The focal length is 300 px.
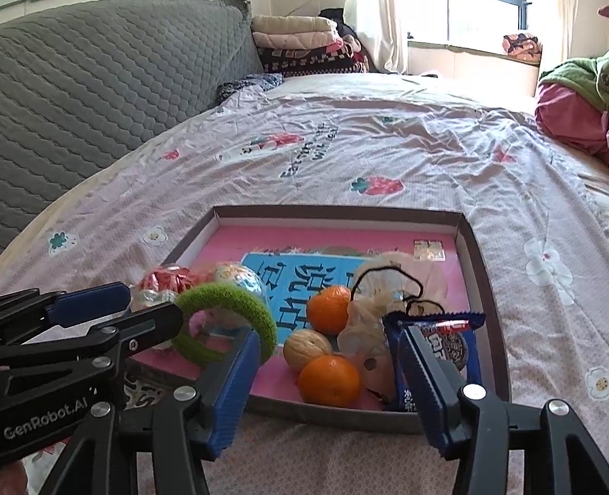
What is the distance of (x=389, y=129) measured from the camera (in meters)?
0.605

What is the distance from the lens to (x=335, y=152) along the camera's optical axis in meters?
0.529

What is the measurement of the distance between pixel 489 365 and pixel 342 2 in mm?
2816

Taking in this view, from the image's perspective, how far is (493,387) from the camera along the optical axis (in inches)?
6.16

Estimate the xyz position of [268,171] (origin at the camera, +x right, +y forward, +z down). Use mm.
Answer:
(-62, 499, -129)

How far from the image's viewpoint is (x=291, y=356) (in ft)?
0.641

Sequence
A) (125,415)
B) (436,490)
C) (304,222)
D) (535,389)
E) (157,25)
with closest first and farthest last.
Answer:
1. (125,415)
2. (436,490)
3. (535,389)
4. (304,222)
5. (157,25)

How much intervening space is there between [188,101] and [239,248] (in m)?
0.997

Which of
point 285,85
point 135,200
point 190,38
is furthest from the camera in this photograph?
point 285,85

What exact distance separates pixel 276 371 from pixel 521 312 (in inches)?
8.59

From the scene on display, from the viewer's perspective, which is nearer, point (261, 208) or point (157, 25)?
point (261, 208)

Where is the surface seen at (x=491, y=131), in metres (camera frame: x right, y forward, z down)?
(0.429, 0.573, -0.278)

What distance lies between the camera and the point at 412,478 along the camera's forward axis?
0.133m

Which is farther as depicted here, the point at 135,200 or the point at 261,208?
the point at 135,200

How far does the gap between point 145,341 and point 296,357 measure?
103 millimetres

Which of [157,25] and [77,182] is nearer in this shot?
[77,182]

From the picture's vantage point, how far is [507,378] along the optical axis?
14.3 centimetres

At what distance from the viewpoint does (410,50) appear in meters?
2.152

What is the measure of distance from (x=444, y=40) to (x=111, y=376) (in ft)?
10.699

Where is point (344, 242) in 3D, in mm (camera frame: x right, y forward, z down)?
(43, 327, -5)

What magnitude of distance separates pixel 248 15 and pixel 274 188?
5.416 ft

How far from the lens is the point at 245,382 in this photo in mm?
97

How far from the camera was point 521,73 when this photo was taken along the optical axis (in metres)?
1.902
